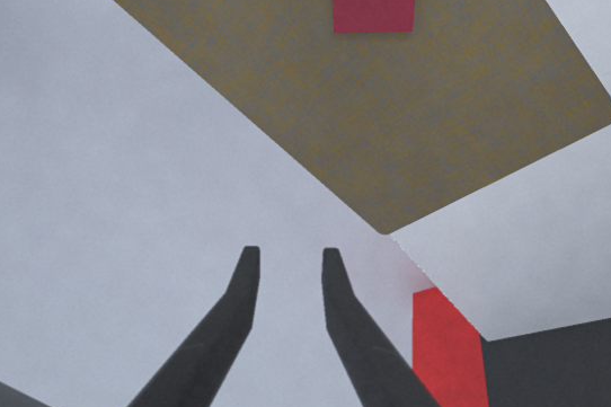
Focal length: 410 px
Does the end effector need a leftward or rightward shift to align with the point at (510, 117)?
Right.
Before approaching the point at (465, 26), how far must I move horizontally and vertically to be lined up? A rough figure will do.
15 centimeters right / 8 centimeters up.
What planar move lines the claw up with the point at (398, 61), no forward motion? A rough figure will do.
10 centimeters right / 5 centimeters up.
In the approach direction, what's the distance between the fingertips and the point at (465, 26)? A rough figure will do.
About 27 centimeters.
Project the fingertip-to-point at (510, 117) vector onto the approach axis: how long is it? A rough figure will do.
About 28 centimeters.
